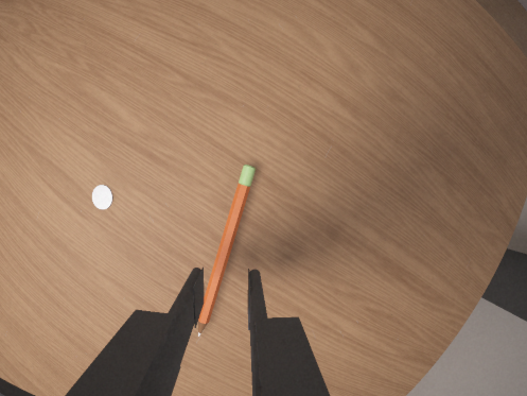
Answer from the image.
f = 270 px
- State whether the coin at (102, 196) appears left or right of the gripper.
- Left
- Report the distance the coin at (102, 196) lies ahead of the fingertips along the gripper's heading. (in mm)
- Approx. 38 mm
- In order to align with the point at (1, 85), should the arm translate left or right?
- Left
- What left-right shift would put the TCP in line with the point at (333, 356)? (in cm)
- Right: 8.9 cm
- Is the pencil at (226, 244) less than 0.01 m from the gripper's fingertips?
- No
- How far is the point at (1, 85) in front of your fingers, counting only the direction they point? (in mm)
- Approx. 44 mm
